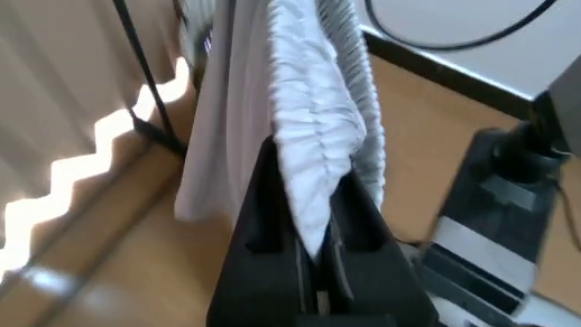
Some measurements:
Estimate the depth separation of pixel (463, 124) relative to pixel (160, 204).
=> approx. 184 millimetres
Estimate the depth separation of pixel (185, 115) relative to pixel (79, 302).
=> approx. 323 millimetres
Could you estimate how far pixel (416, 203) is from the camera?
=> approx. 1144 millimetres
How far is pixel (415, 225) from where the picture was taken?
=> approx. 1107 millimetres
